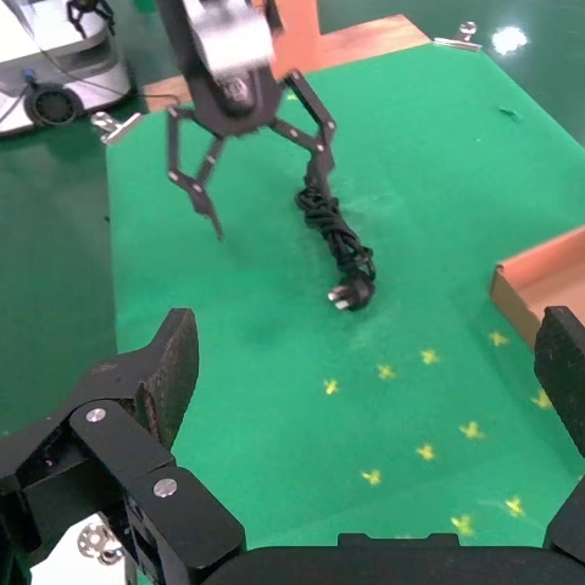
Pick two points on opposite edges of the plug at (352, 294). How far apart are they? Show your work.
Real size ≈ 4.5 cm
Endpoints: (338, 308), (370, 277)
Size in pixels = √((370 − 338)² + (308 − 277)²) = 45 px
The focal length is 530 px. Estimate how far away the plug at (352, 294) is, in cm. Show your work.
Distance = focal length × real size ÷ size in pixels = 530 × 4.5 ÷ 45 = 53.0 cm
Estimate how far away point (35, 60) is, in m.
1.724
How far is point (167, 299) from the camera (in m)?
0.540
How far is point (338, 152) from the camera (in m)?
0.676
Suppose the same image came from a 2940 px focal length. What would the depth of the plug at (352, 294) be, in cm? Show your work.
Distance = focal length × real size ÷ size in pixels = 2940 × 4.5 ÷ 45 = 294.0 cm
